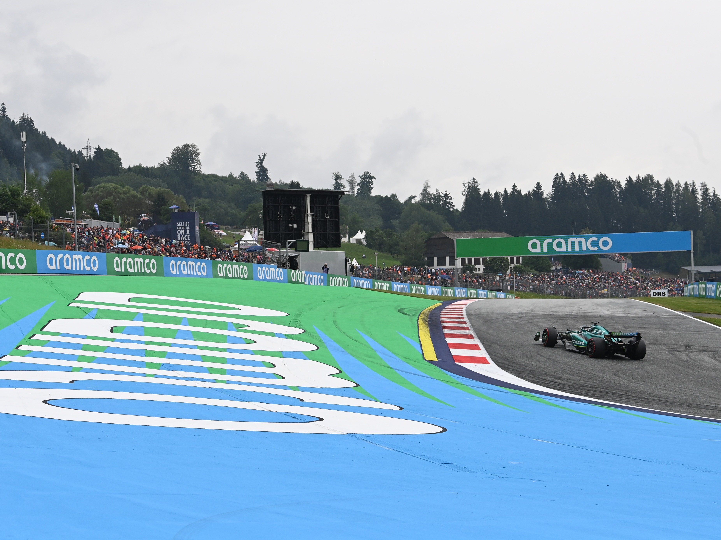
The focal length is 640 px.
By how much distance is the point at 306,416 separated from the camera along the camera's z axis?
7.62 meters

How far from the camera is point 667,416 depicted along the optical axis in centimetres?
923

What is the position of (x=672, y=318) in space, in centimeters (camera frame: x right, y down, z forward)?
(1235, 191, 2501)

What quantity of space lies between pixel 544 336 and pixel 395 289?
94.4 feet

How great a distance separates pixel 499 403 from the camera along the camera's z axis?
975 cm

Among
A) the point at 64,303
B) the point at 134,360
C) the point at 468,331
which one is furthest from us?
the point at 468,331

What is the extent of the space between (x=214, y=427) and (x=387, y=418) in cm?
219

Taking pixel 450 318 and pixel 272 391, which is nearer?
pixel 272 391

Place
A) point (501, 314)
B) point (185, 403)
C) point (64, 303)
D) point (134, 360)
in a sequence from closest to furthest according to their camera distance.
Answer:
point (185, 403) → point (134, 360) → point (64, 303) → point (501, 314)

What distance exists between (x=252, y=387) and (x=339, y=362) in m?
3.44

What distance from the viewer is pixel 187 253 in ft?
151

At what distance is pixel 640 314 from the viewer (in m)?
26.3

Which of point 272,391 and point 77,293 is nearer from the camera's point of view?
point 272,391

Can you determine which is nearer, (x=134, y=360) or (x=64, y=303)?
(x=134, y=360)

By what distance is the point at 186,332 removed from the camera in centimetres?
1413

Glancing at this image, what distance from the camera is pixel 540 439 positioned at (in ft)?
23.4

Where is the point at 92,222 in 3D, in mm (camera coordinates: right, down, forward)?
(-28725, -5064, 68377)

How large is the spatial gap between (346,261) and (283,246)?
4.50 meters

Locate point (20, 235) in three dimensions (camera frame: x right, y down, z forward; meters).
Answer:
(-20.98, -2.10, 39.49)

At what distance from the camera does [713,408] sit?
1017 cm

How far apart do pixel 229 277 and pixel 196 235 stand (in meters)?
35.8

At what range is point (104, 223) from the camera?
243ft

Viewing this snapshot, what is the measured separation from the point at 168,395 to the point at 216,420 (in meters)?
1.56
